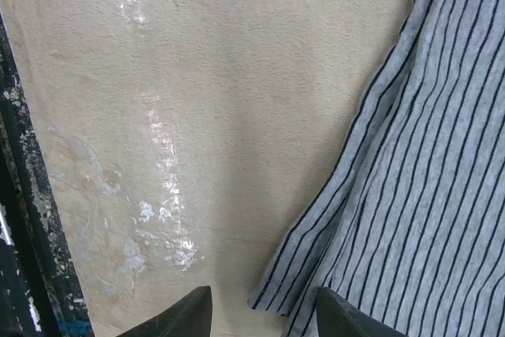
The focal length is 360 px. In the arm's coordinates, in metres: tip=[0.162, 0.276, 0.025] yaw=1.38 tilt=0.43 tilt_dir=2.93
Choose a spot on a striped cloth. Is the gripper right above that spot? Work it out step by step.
Striped cloth: at (452, 230)
Where the gripper would land: (262, 276)
Offset right in the picture ≈ 0.083 m
Offset up in the picture ≈ 0.020 m
Picture right, in the arm's axes = (cos(yaw), sin(yaw)) = (cos(1.38), sin(1.38)) = (0.190, 0.982)
Picture up, in the arm's axes = (-sin(yaw), cos(yaw)) = (-0.982, 0.190)
Move = offset right × picture right + offset up × picture up = 0.083 × (0.190, 0.982) + 0.020 × (-0.982, 0.190) = (-0.004, 0.085) m
New position = tip + move = (0.162, 0.276) + (-0.004, 0.085) = (0.158, 0.361) m
Distance to move = √((-0.004)² + 0.085²) = 0.085 m
Lined up (within 0.02 m)? 0.085 ≥ 0.02, so no
